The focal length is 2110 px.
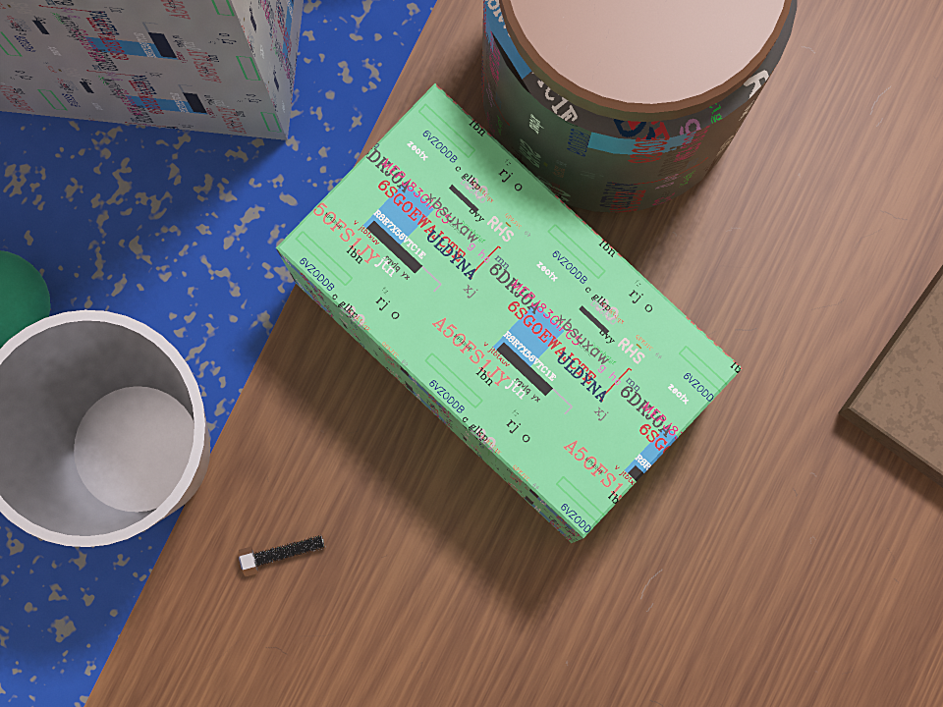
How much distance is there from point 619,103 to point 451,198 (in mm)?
80

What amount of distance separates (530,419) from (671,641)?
110 millimetres

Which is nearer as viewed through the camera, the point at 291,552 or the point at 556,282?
the point at 556,282

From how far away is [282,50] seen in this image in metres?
0.658

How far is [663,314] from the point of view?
24.37 inches

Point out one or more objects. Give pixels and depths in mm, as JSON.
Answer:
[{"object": "box", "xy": [505, 314], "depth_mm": 619}]

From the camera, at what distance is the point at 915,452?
0.668 m

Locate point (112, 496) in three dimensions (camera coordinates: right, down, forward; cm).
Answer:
(-11.6, 4.6, 68.3)

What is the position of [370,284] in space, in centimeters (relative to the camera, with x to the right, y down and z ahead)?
(-3.0, -2.0, 62.0)

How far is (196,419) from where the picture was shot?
1.948 feet

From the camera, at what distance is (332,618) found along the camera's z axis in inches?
26.87

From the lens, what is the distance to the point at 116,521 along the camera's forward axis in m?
0.641

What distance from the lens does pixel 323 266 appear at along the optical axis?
0.620 meters

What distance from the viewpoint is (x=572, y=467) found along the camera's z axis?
24.18 inches

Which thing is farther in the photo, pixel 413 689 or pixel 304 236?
pixel 413 689

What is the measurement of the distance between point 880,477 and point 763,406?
1.75 inches

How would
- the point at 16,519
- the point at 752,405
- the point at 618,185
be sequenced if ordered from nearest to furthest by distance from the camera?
the point at 16,519
the point at 618,185
the point at 752,405

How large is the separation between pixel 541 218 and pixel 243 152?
0.127 meters
